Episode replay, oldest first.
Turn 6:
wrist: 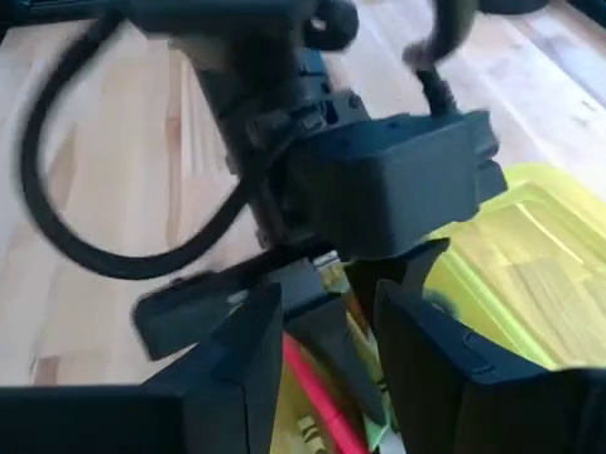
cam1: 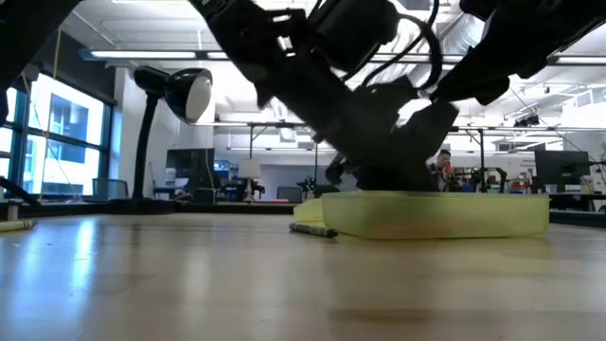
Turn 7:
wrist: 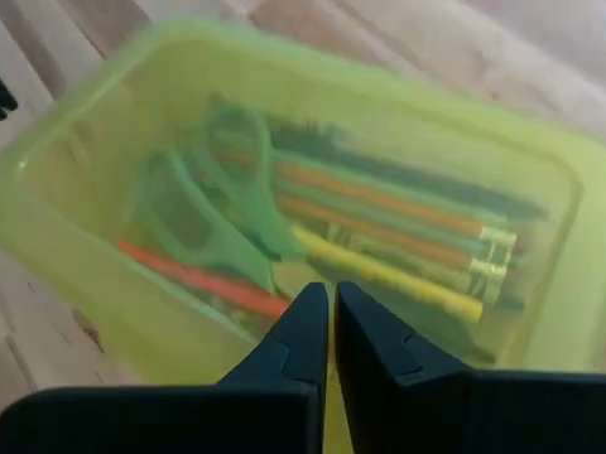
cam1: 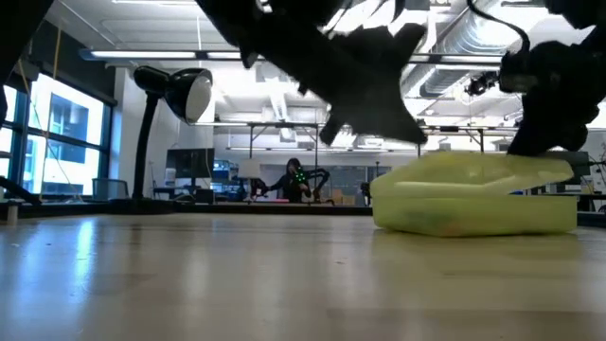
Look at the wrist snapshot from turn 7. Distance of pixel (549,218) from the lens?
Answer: Around 0.171 m.
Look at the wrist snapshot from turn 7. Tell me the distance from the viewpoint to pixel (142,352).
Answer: That's 0.198 m.
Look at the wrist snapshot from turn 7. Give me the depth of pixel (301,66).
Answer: Approximately 0.204 m.
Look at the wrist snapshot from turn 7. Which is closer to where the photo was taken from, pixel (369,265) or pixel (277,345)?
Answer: Pixel (277,345) is nearer the lens.
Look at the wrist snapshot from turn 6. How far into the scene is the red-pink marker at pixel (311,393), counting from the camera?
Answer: Looks like 0.225 m.
